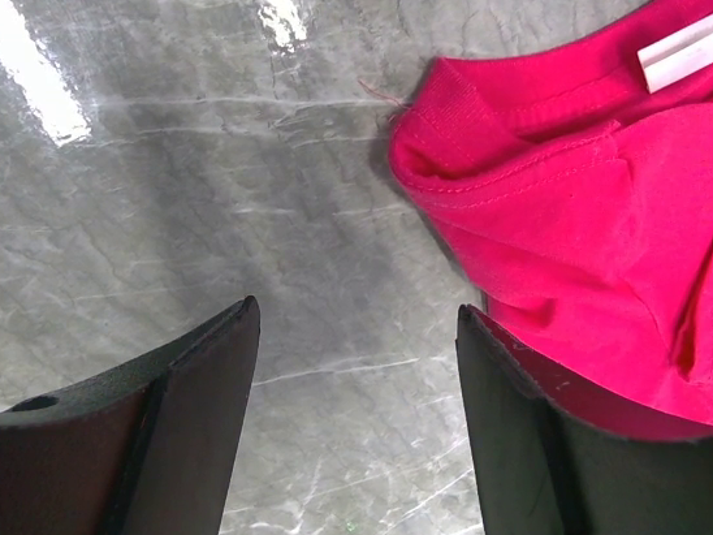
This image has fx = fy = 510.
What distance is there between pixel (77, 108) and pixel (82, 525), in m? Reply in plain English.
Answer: The distance of pixel (77, 108) from pixel (82, 525) is about 0.113 m.
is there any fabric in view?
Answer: yes, there is
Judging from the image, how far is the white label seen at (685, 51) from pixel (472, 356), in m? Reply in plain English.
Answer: Between the white label seen at (685, 51) and pixel (472, 356), the distance is 0.126 m.
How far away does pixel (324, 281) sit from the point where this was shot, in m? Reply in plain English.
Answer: Pixel (324, 281) has a depth from the camera of 0.187 m.
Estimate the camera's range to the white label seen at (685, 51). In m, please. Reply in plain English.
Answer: The camera is separated from the white label seen at (685, 51) by 0.160 m.
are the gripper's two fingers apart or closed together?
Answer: the two fingers are apart, with a wide gap between them.
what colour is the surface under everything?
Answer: it's grey with some paler streaks.
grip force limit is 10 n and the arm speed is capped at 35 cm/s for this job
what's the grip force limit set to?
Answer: 10 n
